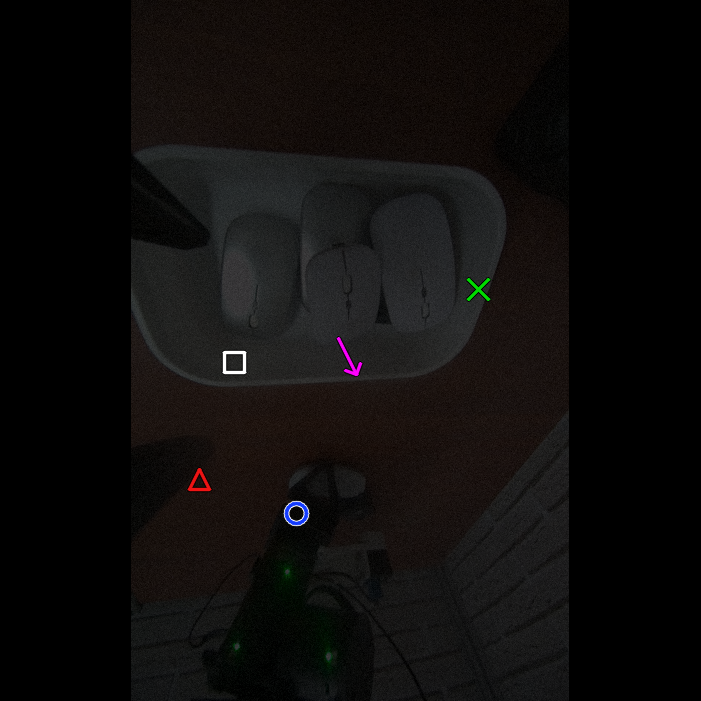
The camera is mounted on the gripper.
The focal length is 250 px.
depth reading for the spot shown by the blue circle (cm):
31.0
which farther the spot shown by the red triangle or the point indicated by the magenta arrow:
spot shown by the red triangle
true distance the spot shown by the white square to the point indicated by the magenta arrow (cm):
10.4
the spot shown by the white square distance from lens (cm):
22.3
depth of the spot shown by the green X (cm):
20.3
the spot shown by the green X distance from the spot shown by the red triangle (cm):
42.5
